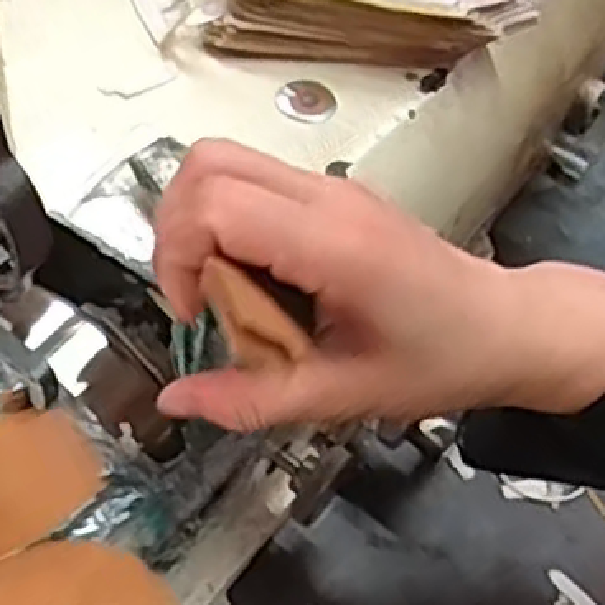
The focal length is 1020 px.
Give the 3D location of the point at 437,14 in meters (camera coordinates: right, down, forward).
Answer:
(0.052, -0.113, 0.412)

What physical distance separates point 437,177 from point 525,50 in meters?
0.075

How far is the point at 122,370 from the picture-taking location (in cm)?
33.3

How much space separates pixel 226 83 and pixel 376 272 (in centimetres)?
15.6

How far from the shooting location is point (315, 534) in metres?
0.455

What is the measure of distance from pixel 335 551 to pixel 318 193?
20.7 cm

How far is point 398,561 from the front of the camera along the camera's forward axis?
451 mm

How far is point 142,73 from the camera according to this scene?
1.352 ft

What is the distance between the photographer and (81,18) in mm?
428

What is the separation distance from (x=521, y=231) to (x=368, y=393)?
0.944 ft

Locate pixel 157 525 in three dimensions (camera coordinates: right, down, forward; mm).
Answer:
(-48, 73, 329)

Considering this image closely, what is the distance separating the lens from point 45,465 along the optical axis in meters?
0.306

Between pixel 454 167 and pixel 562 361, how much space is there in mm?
154

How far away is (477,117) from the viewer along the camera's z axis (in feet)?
1.477

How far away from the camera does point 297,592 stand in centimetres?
43.8

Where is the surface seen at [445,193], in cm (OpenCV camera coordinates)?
(6.0, -4.6, 44.5)

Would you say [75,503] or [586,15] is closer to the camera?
[75,503]

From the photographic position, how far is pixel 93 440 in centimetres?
31.6

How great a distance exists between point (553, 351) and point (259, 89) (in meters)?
0.173
